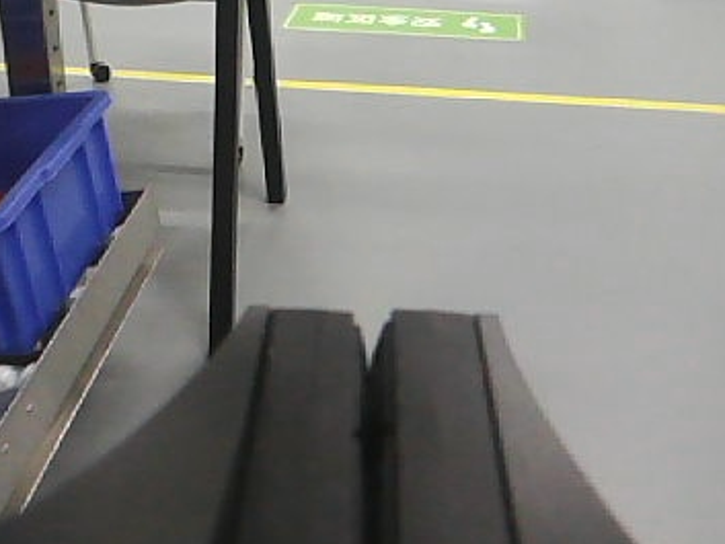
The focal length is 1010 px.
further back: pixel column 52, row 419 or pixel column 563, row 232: pixel column 563, row 232
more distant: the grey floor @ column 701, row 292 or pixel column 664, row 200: pixel column 664, row 200
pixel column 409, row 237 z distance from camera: 2.0 m
